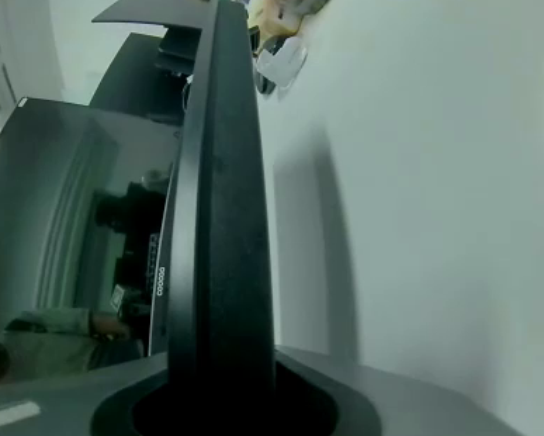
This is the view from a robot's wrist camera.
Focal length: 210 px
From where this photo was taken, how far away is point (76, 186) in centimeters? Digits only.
26.3
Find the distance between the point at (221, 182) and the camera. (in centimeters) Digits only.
7.9
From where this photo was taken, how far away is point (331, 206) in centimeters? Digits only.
17.8
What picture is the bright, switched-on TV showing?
None; its screen is dark, with only reflections.
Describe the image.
A sideways view shows a dark, reflective screen beside a long black bar, with a pale wall or surface on the right and a few small items at the top.
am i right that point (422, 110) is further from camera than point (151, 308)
no
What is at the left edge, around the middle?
A dark, reflective screen
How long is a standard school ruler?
About 30 cm (12 inches)
